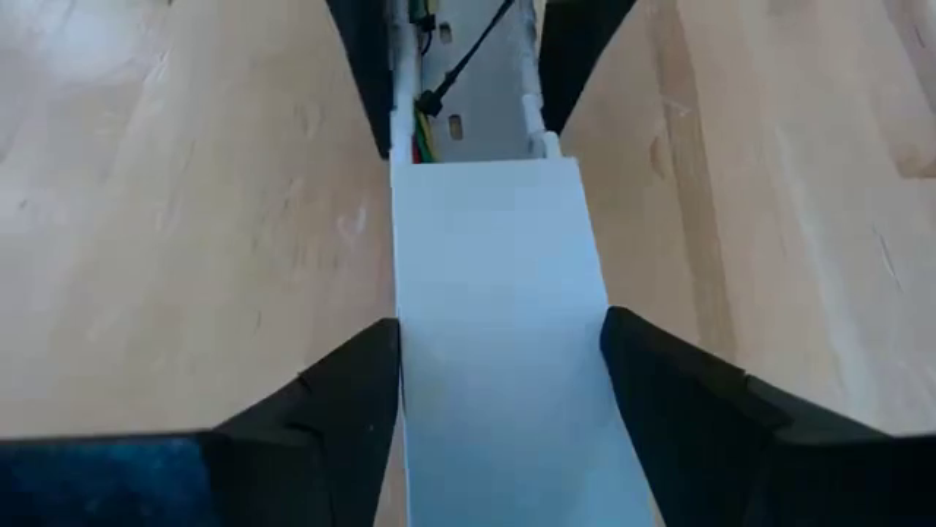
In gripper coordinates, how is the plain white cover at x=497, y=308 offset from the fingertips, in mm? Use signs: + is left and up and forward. (+4, +10, -2)
